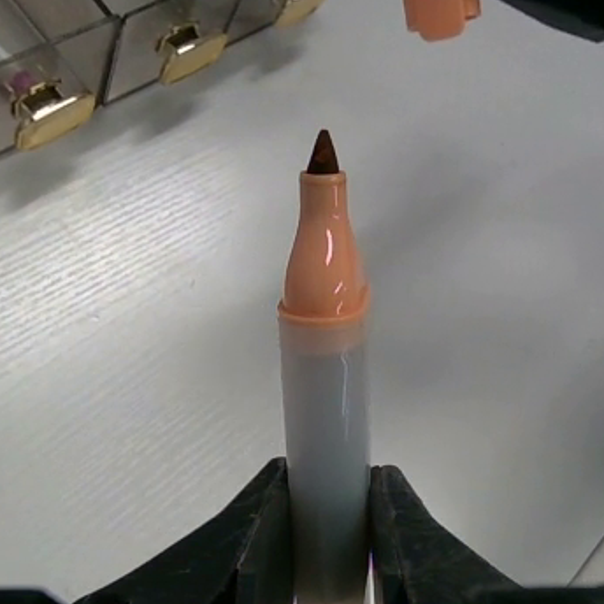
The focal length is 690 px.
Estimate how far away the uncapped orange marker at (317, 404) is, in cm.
11.5
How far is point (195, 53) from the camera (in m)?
0.330
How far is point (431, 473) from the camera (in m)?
0.385
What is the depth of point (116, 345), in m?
0.319
